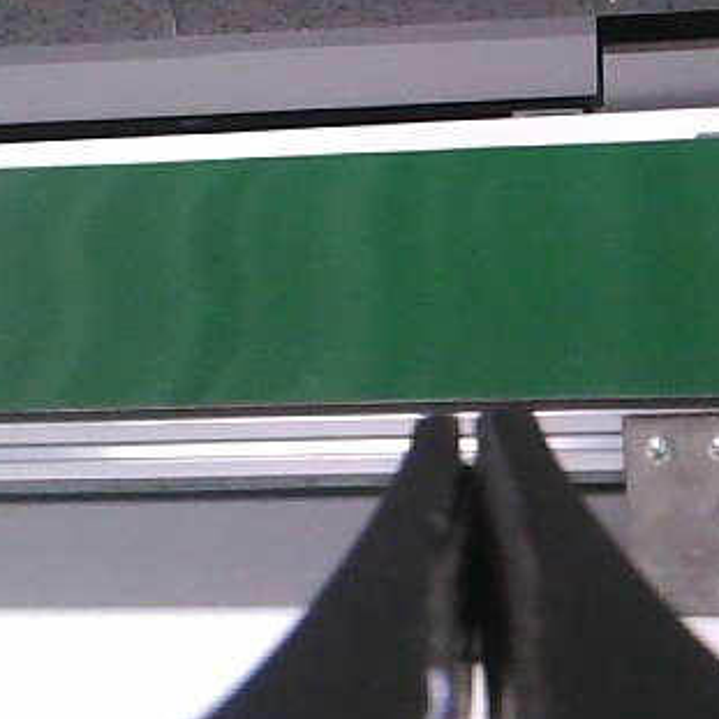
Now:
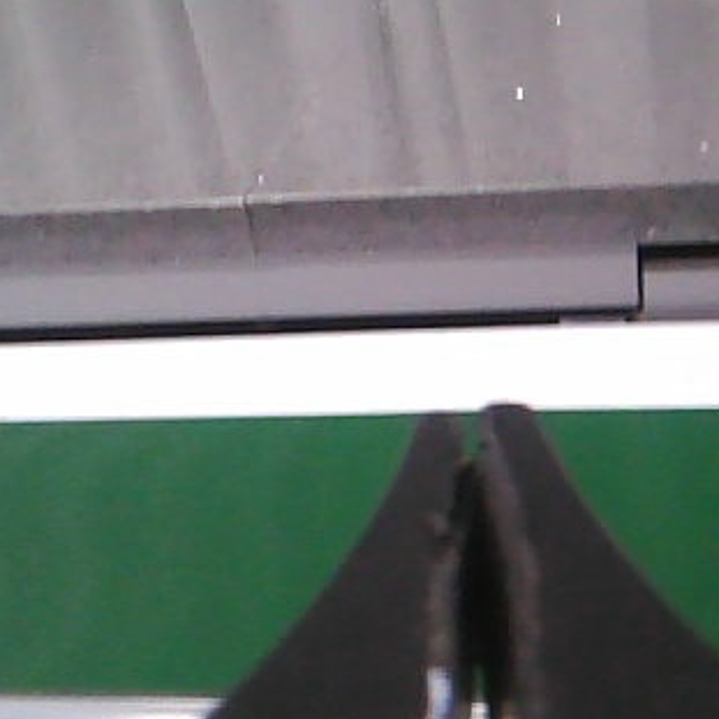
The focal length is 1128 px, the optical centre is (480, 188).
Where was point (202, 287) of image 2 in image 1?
[123, 74]
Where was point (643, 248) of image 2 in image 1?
[604, 22]
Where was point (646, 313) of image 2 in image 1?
[607, 104]
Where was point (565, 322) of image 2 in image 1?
[518, 114]
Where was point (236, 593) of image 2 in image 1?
[140, 321]
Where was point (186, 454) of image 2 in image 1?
[90, 200]
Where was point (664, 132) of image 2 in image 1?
out of view
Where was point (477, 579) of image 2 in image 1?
on the gripper
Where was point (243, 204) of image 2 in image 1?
out of view
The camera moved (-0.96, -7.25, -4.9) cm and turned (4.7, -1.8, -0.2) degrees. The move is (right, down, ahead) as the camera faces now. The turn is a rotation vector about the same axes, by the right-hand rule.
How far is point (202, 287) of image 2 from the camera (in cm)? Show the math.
Match in image 1: (123, 74)
Lens distortion: small
Without the rotation = (123, 74) rotated by (-4.7, 1.8, 0.2) degrees = (164, 166)
Disparity in y = 166 - 287 = -121 px
Pixels from centre = 166 - 188 = -22 px
Depth = (focal length × move down - pixels from centre × move ahead) / disparity = (1128 × (-7.25) - (-22) × (-4.9)) / (-121) = (-8178 - 107.8) / (-121) = -8285.8 / (-121) = 68.5 cm
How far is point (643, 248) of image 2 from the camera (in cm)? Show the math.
Match in image 1: (604, 22)
Lens distortion: small
Without the rotation = (604, 22) rotated by (-4.7, 1.8, 0.2) degrees = (639, 116)
Disparity in y = 116 - 248 = -132 px
Pixels from centre = 116 - 188 = -72 px
Depth = (focal length × move down - pixels from centre × move ahead) / disparity = (1128 × (-7.25) - (-72) × (-4.9)) / (-132) = (-8178 - 352.8) / (-132) = -8530.8 / (-132) = 64.6 cm
